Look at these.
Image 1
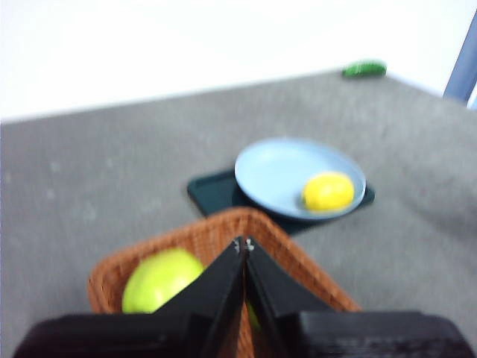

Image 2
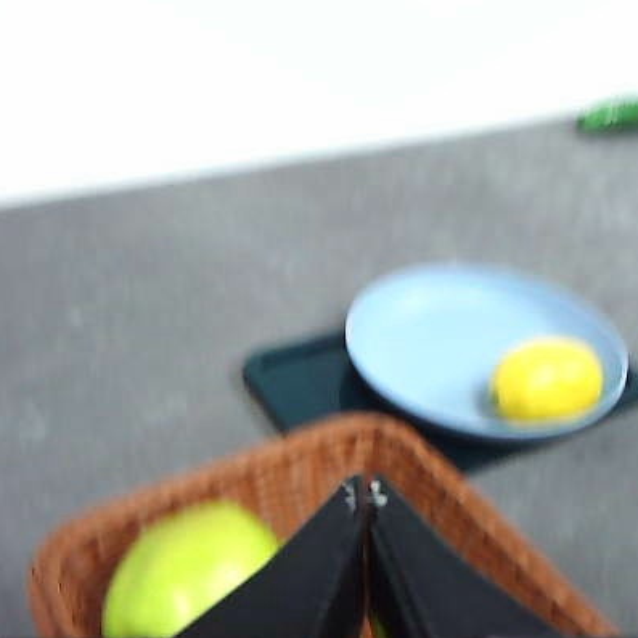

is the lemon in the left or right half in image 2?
right
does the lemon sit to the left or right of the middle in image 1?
right
